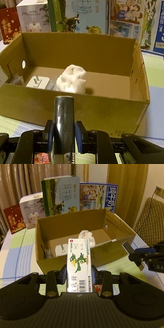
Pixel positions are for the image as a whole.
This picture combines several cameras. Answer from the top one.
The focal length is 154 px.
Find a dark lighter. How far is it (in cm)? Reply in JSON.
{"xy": [63, 118], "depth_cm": 11.8}
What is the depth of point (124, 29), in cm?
48.4
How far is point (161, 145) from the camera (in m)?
0.266
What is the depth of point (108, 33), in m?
0.518
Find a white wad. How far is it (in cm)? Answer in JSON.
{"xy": [71, 81], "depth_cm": 32.7}
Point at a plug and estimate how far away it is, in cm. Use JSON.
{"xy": [37, 81], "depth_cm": 38.7}
